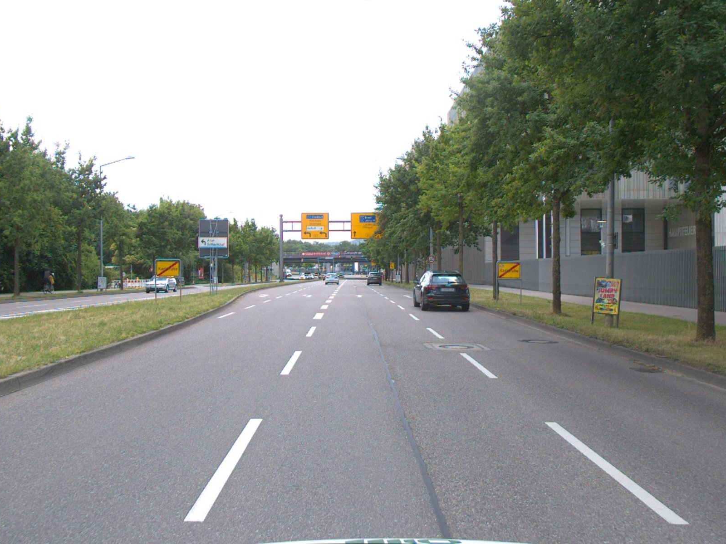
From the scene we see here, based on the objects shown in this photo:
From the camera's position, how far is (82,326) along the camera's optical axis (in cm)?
1589

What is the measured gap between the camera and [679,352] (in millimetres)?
11791

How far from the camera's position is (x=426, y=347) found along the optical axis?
13906mm

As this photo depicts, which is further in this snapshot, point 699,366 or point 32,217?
point 32,217

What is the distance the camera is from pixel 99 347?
473 inches

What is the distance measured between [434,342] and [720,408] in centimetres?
726

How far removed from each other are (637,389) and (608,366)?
209 cm

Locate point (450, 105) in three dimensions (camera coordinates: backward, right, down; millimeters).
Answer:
(-22924, 2752, -4984)

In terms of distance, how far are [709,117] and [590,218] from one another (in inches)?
2664

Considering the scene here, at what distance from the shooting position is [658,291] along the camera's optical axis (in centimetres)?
3155

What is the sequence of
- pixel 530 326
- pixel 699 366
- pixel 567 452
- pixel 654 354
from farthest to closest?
pixel 530 326 > pixel 654 354 > pixel 699 366 > pixel 567 452

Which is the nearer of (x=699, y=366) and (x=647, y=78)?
(x=699, y=366)

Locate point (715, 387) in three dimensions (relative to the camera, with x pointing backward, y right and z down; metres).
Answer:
(-9.55, 4.59, 1.44)

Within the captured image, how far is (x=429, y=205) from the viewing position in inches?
1795

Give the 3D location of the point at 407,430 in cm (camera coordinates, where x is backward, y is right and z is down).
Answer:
(-691, 42, 142)

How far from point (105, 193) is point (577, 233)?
145 ft

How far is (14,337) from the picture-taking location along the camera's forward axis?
42.0ft

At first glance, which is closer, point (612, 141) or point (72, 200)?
point (612, 141)

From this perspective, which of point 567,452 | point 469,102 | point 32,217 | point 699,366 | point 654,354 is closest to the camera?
point 567,452

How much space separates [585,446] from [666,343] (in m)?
7.63

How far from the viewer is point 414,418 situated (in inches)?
291

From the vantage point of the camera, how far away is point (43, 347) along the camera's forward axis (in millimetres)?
11235

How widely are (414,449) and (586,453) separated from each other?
1.45 meters
